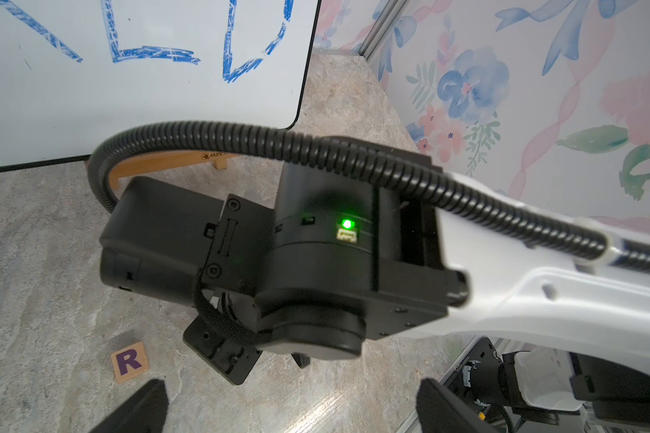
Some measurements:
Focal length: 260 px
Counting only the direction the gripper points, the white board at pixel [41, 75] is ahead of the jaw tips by 21 centimetres.
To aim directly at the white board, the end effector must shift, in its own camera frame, up.
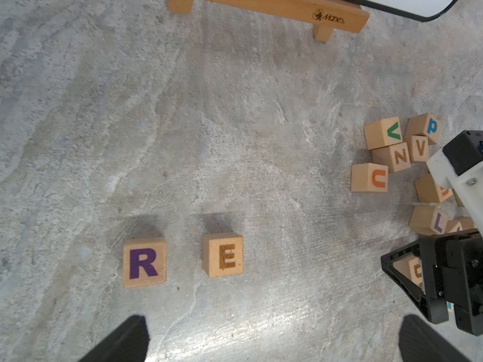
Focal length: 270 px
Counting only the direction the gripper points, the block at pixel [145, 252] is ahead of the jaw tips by 9 centimetres.
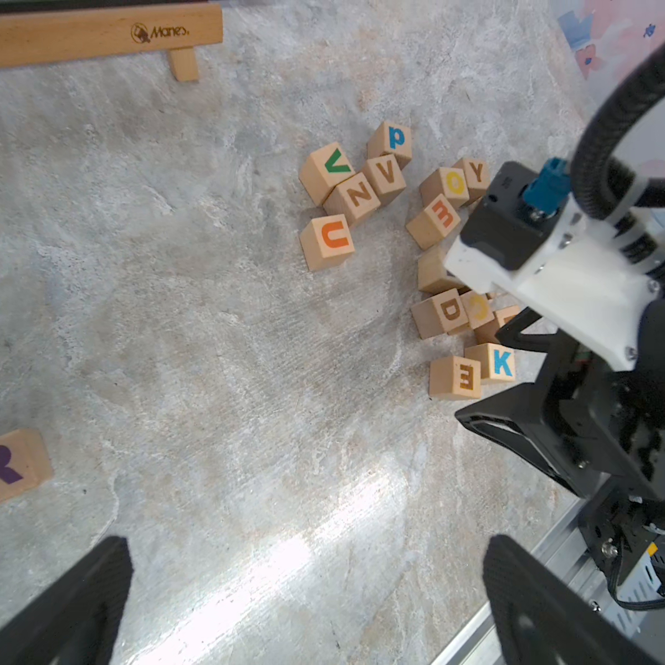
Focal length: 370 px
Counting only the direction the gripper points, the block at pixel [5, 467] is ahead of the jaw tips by 8 centimetres.
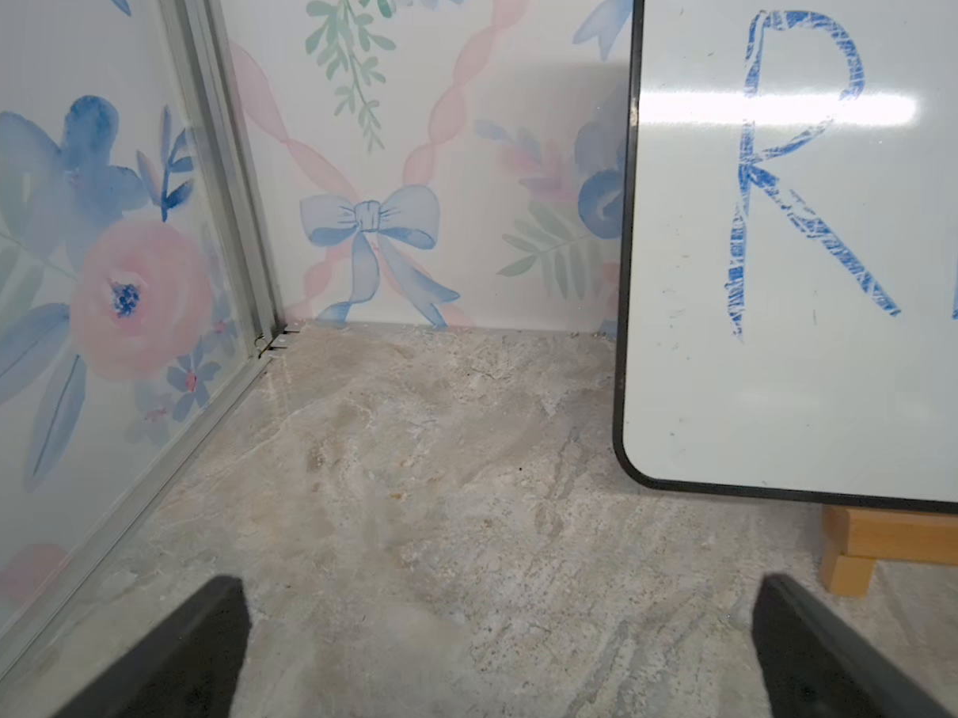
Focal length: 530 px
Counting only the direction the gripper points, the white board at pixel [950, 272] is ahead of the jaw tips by 18 centimetres.
